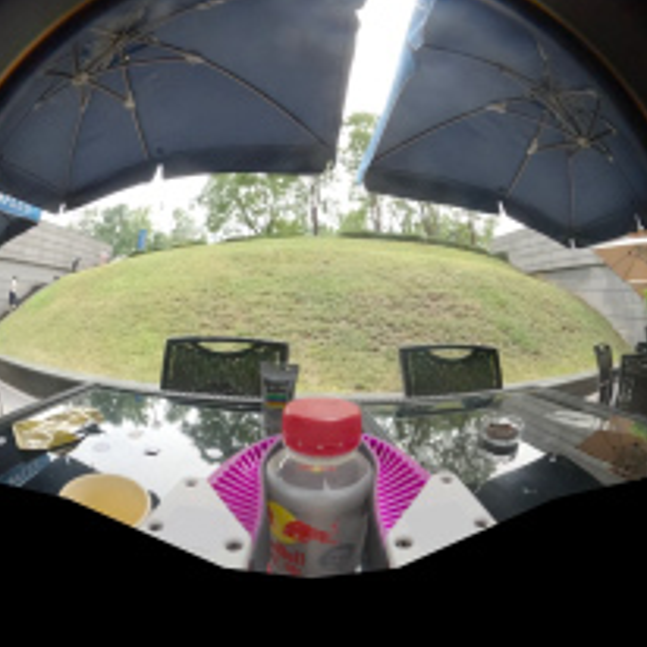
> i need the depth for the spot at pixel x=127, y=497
Roughly 13.9 centimetres from the viewpoint.
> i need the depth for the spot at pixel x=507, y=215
Roughly 184.6 centimetres from the viewpoint.
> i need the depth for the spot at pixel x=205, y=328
Roughly 322.5 centimetres from the viewpoint.
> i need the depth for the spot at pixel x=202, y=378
Roughly 88.8 centimetres from the viewpoint.
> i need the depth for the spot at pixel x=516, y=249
Roughly 422.9 centimetres from the viewpoint.
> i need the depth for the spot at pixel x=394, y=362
Roughly 304.3 centimetres from the viewpoint.
